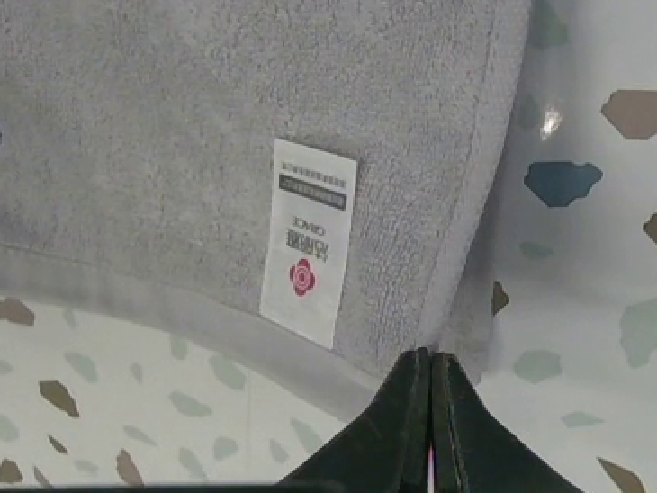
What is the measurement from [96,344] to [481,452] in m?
0.213

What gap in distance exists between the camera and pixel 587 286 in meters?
0.179

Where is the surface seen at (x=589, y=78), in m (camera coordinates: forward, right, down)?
(0.158, 0.060, -0.039)

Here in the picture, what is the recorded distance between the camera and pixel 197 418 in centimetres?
26.7

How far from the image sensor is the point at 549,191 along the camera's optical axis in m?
0.173

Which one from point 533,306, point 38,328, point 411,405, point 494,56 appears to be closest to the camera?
point 411,405

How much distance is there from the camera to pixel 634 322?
0.579 ft

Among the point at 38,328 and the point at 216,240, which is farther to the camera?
the point at 38,328

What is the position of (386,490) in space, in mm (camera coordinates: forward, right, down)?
(76, 6, 27)

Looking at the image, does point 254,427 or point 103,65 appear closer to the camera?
point 103,65

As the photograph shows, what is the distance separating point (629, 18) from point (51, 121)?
16.9 cm

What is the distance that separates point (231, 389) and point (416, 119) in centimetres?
12.5

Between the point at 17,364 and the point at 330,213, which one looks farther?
the point at 17,364

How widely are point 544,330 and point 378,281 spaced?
0.157ft

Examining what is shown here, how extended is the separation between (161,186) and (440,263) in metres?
0.092

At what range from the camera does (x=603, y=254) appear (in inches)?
6.82

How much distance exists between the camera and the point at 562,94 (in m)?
0.163

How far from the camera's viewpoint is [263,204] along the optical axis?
0.209 m

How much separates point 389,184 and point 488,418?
94mm

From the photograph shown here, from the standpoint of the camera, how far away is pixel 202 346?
24.8 cm

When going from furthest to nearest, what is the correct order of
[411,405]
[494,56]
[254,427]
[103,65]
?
[254,427] > [103,65] > [494,56] > [411,405]

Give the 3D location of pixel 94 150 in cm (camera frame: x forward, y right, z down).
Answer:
(22.9, -7.0, -2.9)

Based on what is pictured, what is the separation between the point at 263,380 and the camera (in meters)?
0.244
